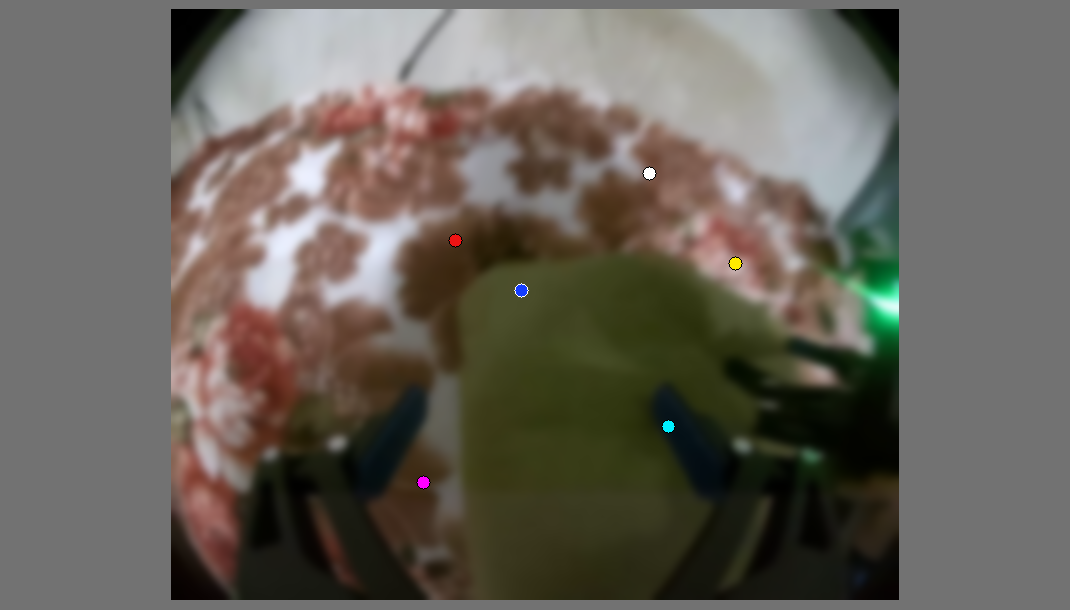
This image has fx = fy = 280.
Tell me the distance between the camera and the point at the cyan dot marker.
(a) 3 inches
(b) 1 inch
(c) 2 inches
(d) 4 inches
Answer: d
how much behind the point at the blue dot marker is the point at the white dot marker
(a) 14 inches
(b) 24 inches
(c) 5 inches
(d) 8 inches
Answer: d
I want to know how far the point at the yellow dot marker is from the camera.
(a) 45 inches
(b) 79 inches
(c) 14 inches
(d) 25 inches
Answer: c
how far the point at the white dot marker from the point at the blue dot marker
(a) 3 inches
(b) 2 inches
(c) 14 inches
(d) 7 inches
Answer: c
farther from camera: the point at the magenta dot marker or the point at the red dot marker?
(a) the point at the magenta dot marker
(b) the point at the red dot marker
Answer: b
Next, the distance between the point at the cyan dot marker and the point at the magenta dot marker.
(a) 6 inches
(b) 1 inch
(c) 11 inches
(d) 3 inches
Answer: a
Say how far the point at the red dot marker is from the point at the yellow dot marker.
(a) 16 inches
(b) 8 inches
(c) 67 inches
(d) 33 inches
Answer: a
